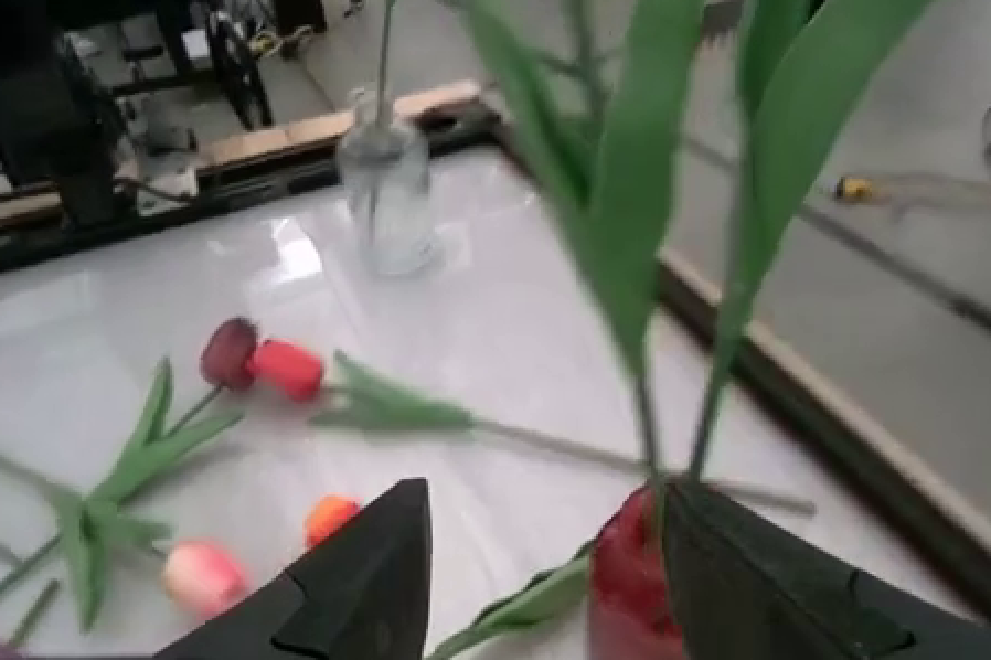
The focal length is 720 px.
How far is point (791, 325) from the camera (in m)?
1.78
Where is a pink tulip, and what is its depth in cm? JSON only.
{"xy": [201, 577], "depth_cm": 32.3}
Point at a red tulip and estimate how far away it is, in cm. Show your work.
Location: (232, 343)
Edges: (225, 386), (233, 318)
Apparent span = √((233 - 225)² + (386 - 318)²) = 68 px
Actual span ≈ 4.3 cm
Depth = focal length · actual span / apparent span = 720 · 4.3 / 68 = 45.5 cm
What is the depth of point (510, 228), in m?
0.59
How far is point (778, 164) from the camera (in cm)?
15.3
